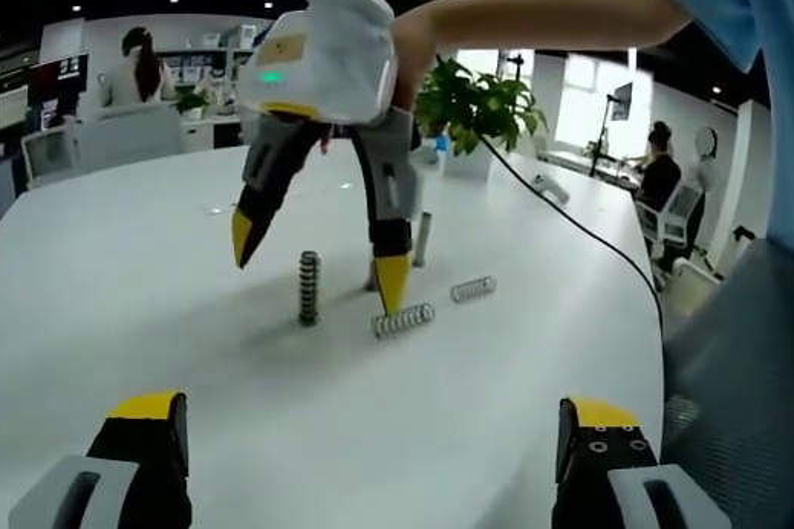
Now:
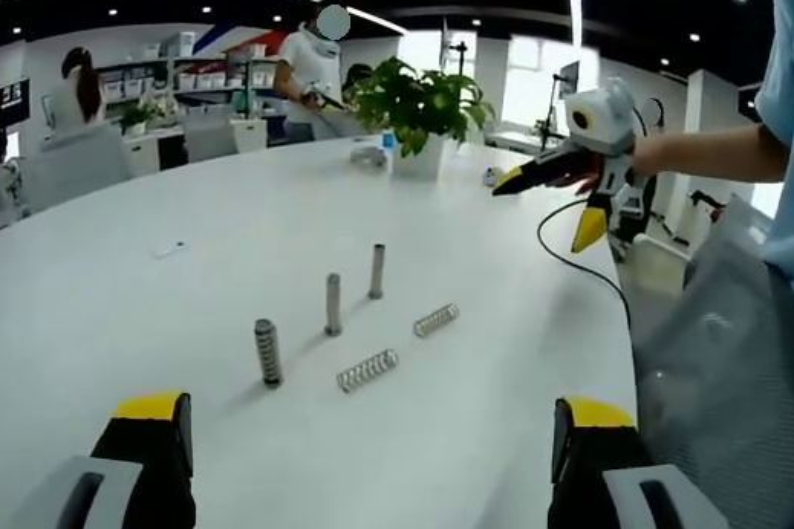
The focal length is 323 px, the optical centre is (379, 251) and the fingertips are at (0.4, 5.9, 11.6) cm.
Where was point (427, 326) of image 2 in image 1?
[464, 292]
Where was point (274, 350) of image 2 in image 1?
[315, 286]
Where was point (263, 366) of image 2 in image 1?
[302, 300]
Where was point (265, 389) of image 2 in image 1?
[299, 326]
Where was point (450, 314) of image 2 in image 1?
[487, 286]
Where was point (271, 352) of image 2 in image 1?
[313, 286]
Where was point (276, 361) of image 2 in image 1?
[315, 298]
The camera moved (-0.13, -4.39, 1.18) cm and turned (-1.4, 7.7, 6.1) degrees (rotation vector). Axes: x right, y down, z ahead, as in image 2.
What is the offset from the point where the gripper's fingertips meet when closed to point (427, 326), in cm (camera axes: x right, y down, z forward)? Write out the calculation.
In image 1: (464, 292)
Lens distortion: small
With the camera's turn undone = (464, 292) rotated by (1.4, -7.7, -6.1) degrees = (422, 276)
Disparity in y = 276 − 326 = -50 px
Pixels from centre = 276 − 251 = 25 px
Depth = (focal length × move down − pixels from centre × move ahead) / disparity = (323 × (-4.39) − 25 × 1.18) / (-50) = (-1417.97 − 29.5) / (-50) = -1447.47 / (-50) = 28.9 cm
Right of the camera ≈ 4.4 cm
Down from the camera ≈ 6.9 cm
From the fingertips = (right, down, depth) − fingertips = (4.4, 6.9, 28.9) − (0.4, 5.9, 11.6) = (4.0, 1.0, 17.3) cm
Between the fingers? no
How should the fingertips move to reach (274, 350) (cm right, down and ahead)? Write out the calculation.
In image 1: (315, 286)
Lens distortion: too large to triangulate
Depth ≈ 20.9 cm
Right of the camera ≈ -7.3 cm
Down from the camera ≈ 6.9 cm
From the fingertips = (right, down, depth) − fingertips = (-7.3, 6.9, 20.9) − (0.4, 5.9, 11.6) = (-7.7, 1.0, 9.3) cm
Between the fingers? no
